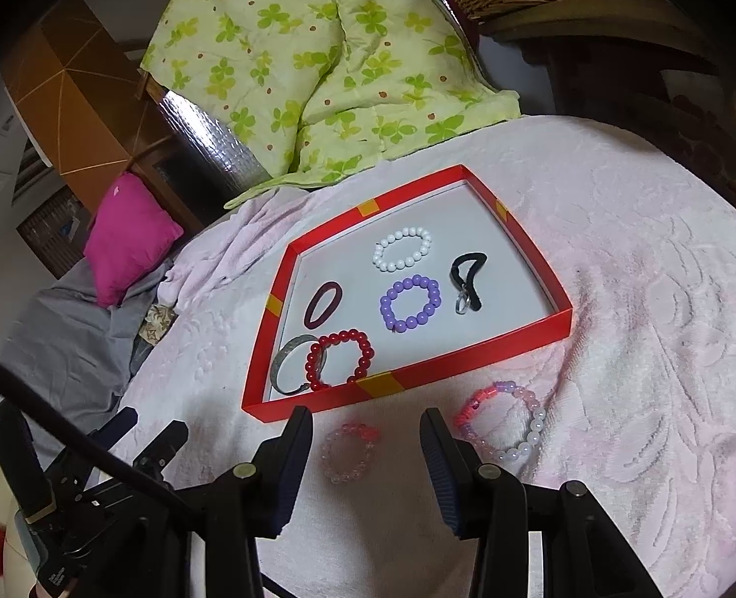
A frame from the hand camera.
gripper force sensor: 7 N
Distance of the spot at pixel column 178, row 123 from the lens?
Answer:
0.822 m.
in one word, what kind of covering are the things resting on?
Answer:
blanket
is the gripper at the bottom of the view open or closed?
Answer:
it's open
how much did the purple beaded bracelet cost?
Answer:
i can't tell its price from a photo.
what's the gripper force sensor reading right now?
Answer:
7 N
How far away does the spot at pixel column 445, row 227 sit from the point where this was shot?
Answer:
0.315 m.
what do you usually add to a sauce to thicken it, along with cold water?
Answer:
cornstarch
